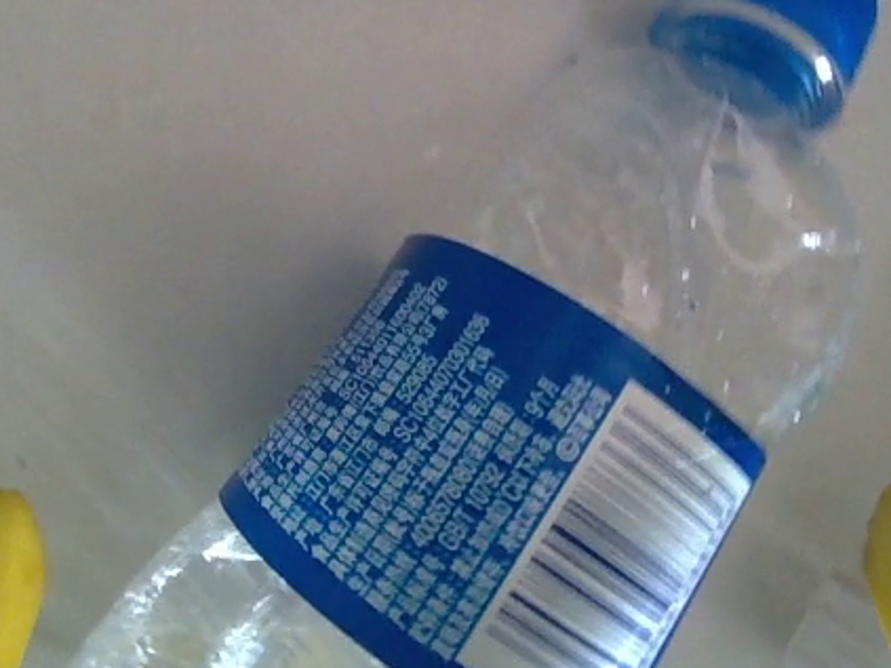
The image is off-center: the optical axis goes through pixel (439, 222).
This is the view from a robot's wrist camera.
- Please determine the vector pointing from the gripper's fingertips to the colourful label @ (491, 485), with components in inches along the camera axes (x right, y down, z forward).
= [0.1, -0.3, -0.4]
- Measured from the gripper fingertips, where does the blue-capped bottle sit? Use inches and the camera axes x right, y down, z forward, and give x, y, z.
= [0.1, -0.2, -0.5]
